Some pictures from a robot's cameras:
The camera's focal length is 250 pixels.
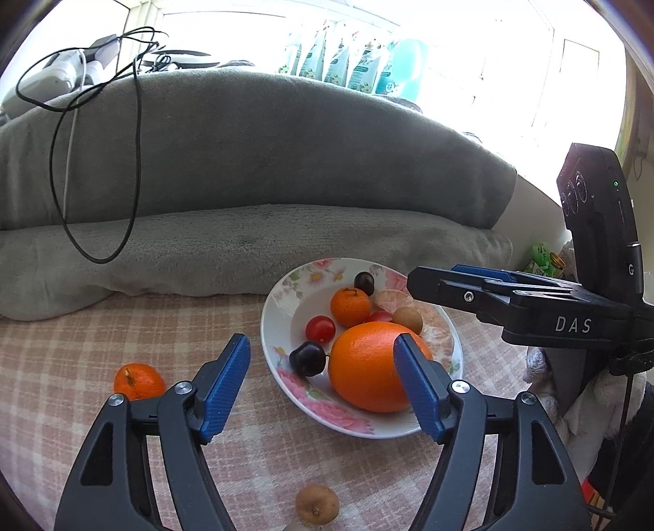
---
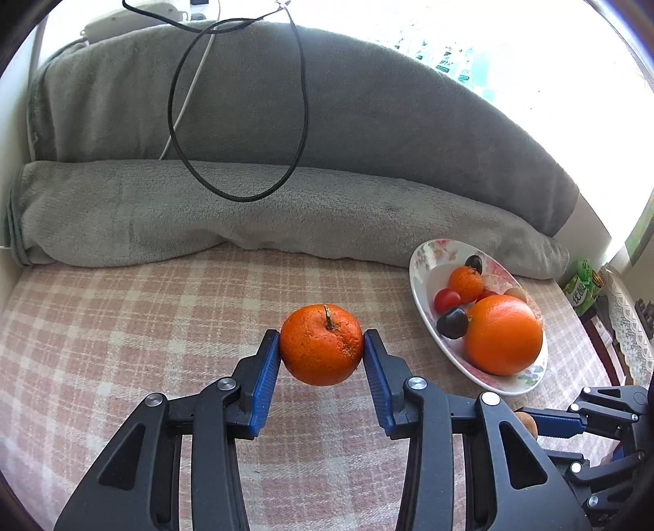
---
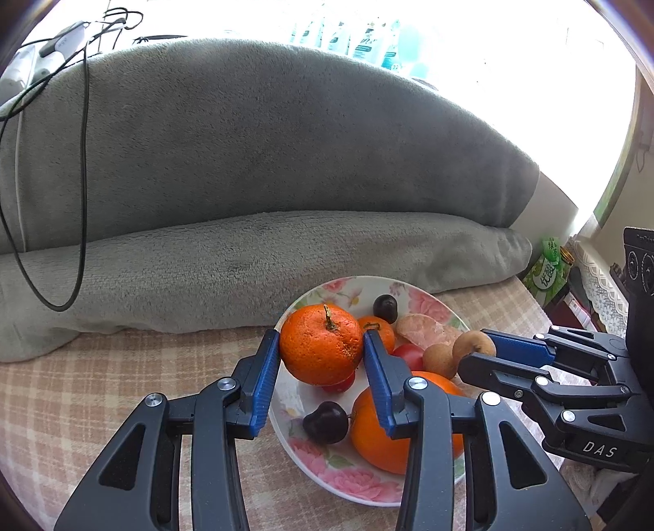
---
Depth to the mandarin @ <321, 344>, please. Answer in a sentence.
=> The mandarin @ <321, 344> sits about 10.4 centimeters away.
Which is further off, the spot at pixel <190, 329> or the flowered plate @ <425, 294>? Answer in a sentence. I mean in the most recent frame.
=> It would be the flowered plate @ <425, 294>.
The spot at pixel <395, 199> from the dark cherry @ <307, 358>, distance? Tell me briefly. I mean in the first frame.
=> Approximately 21.1 centimeters.
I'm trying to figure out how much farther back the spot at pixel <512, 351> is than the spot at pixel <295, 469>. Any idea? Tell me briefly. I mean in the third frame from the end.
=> 12.4 centimeters more distance.
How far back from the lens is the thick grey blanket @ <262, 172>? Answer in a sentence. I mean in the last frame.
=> I'd say 15.9 centimeters.
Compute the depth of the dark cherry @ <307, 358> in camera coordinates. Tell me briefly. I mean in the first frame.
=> Somewhere near 16.1 centimeters.
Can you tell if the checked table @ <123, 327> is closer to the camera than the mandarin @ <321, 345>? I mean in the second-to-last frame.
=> no
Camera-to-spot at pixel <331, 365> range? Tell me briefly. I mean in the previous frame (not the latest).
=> Roughly 10.3 centimeters from the viewpoint.
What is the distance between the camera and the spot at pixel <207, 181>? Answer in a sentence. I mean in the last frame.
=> That's 14.8 centimeters.
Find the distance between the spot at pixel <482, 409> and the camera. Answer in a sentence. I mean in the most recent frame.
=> It's about 6.0 centimeters away.
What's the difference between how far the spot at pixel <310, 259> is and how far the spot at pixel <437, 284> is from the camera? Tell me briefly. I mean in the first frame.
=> Roughly 12.0 centimeters farther from the camera.
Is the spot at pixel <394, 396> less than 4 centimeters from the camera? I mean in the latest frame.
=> no
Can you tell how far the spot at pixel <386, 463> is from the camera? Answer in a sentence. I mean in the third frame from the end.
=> The depth is 14.3 centimeters.
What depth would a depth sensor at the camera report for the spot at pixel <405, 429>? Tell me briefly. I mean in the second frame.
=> Approximately 6.6 centimeters.
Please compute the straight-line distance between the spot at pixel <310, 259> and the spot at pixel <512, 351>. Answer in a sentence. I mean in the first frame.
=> I get 29.4 centimeters.
